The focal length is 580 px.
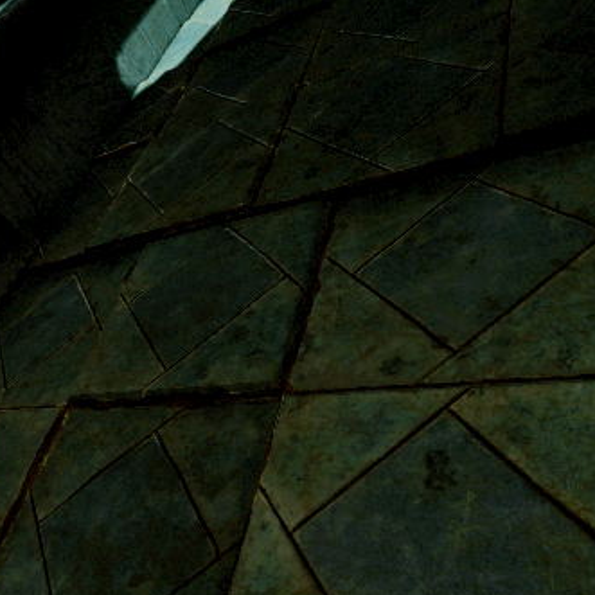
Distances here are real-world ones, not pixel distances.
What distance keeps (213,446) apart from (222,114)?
5.65ft

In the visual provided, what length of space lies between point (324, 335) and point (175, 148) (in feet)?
4.92

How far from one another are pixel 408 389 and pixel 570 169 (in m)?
0.73

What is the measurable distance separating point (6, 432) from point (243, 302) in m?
0.92

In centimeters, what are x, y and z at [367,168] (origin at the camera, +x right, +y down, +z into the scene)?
(21, -39, 190)

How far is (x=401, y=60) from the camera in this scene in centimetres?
230

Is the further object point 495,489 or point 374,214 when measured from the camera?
point 374,214

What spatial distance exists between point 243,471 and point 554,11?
1.70 m

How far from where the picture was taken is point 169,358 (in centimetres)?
169

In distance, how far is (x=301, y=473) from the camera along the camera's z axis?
1.22 m

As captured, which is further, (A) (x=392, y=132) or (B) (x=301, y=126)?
(B) (x=301, y=126)

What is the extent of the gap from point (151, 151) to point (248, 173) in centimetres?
81

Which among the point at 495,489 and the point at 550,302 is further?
the point at 550,302

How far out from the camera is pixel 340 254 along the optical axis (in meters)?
1.73

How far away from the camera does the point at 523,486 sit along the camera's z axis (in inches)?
40.3

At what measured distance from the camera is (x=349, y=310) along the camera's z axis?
61.1 inches

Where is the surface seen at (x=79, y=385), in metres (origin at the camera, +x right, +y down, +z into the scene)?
(-0.71, 0.29, 1.79)

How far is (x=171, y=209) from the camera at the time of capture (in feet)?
7.41

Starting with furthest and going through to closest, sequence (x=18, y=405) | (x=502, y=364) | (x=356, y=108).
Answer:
1. (x=356, y=108)
2. (x=18, y=405)
3. (x=502, y=364)

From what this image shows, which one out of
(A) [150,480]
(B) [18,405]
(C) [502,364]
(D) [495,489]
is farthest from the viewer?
(B) [18,405]

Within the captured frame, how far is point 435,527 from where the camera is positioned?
40.5 inches

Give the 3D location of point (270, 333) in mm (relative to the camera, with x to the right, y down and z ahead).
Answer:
(-78, 104, 1576)

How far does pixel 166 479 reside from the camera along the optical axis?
1419mm
